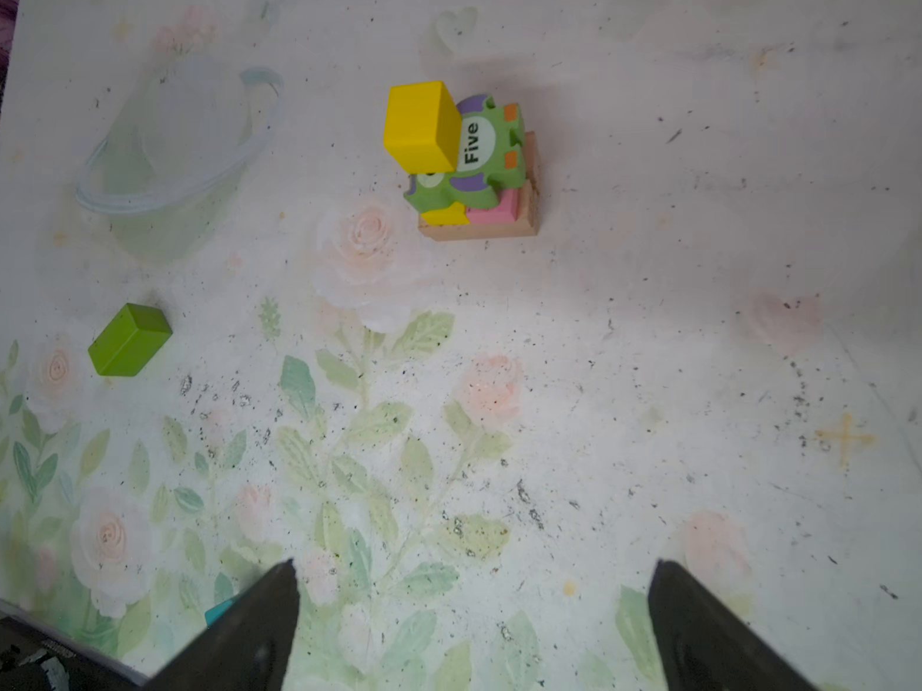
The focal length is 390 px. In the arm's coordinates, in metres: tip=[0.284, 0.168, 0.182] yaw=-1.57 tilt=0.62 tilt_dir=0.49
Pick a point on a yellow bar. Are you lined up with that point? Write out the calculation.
Yellow bar: pixel (445, 216)
Going straight down, the gripper lands at: (555, 461)
Offset right in the picture ≈ -0.060 m
Offset up in the picture ≈ 0.144 m
Picture right, in the arm's axes = (cos(yaw), sin(yaw)) = (cos(-1.57), sin(-1.57)) = (0.001, -1.000)
Picture up, in the arm's axes = (-sin(yaw), cos(yaw)) = (1.000, 0.001)
Move = offset right * picture right + offset up * picture up = -0.060 * (0.001, -1.000) + 0.144 * (1.000, 0.001) = (0.144, 0.060) m
New position = tip + move = (0.284, 0.168) + (0.144, 0.060) = (0.428, 0.228) m
Length of the move = sqrt(0.144^2 + 0.060^2) = 0.156 m
Lined up (within 0.02 m)? 0.156 >= 0.02, so no
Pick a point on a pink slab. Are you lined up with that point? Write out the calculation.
Pink slab: pixel (508, 209)
Going straight down, the gripper lands at: (555, 461)
Offset right in the picture ≈ -0.019 m
Offset up in the picture ≈ 0.141 m
Picture right, in the arm's axes = (cos(yaw), sin(yaw)) = (cos(-1.57), sin(-1.57)) = (0.001, -1.000)
Picture up, in the arm's axes = (-sin(yaw), cos(yaw)) = (1.000, 0.001)
Move = offset right * picture right + offset up * picture up = -0.019 * (0.001, -1.000) + 0.141 * (1.000, 0.001) = (0.141, 0.019) m
New position = tip + move = (0.284, 0.168) + (0.141, 0.019) = (0.425, 0.187) m
Length of the move = sqrt(0.141^2 + 0.019^2) = 0.142 m
Lined up (within 0.02 m)? 0.142 >= 0.02, so no
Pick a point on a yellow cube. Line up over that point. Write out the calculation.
Yellow cube: pixel (421, 125)
Going straight down, the gripper lands at: (555, 461)
Offset right in the picture ≈ -0.052 m
Offset up in the picture ≈ 0.166 m
Picture right, in the arm's axes = (cos(yaw), sin(yaw)) = (cos(-1.57), sin(-1.57)) = (0.001, -1.000)
Picture up, in the arm's axes = (-sin(yaw), cos(yaw)) = (1.000, 0.001)
Move = offset right * picture right + offset up * picture up = -0.052 * (0.001, -1.000) + 0.166 * (1.000, 0.001) = (0.166, 0.052) m
New position = tip + move = (0.284, 0.168) + (0.166, 0.052) = (0.450, 0.220) m
Length of the move = sqrt(0.166^2 + 0.052^2) = 0.174 m
Lined up before the move (within 0.02 m)? 0.174 >= 0.02, so no
